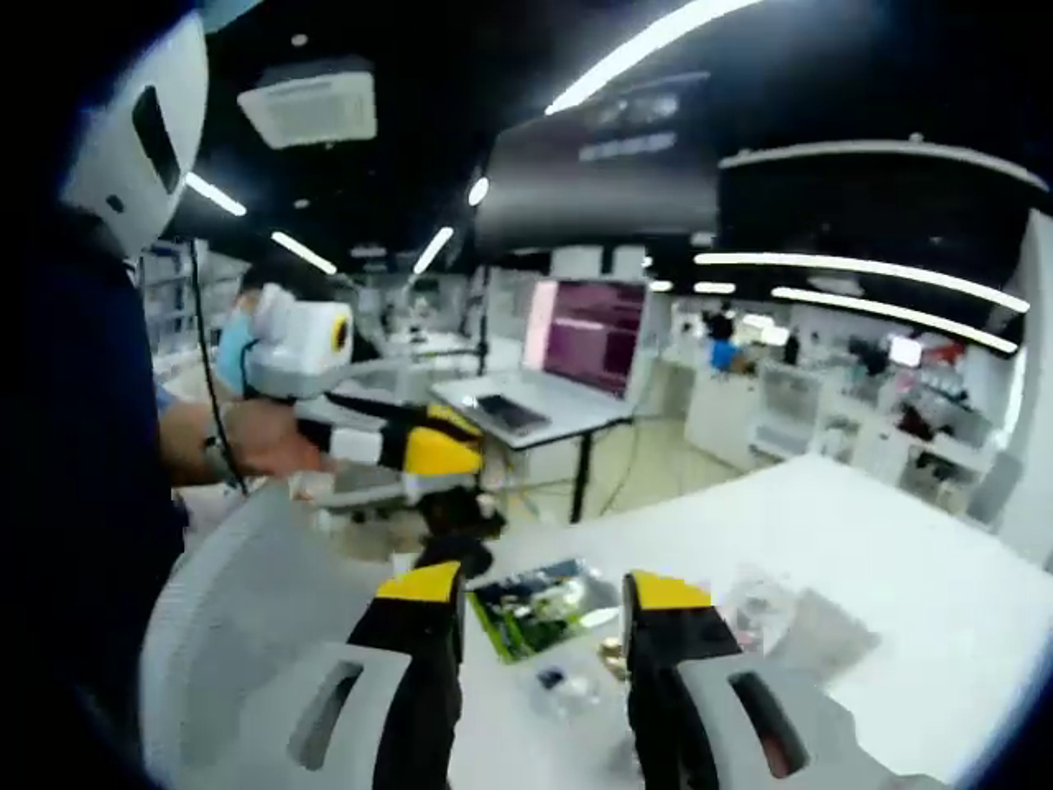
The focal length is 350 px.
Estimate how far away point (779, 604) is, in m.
0.323
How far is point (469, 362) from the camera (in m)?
1.599
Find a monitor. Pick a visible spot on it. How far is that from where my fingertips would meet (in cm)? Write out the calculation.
Where the fingertips would meet: at (577, 554), depth ~ 12.8 cm
Monitor: at (583, 328), depth ~ 70.3 cm
Forward = object depth - fingertip depth = 70.3 - 12.8 = 57.5 cm
Right of the fingertips ~ 6.1 cm
Down from the fingertips ~ -22.6 cm
Straight-line distance = sqrt(forward**2 + right**2 + down**2) = sqrt(57.5**2 + 6.1**2 + (-22.6)**2) = 62.1 cm
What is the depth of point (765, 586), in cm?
36.1
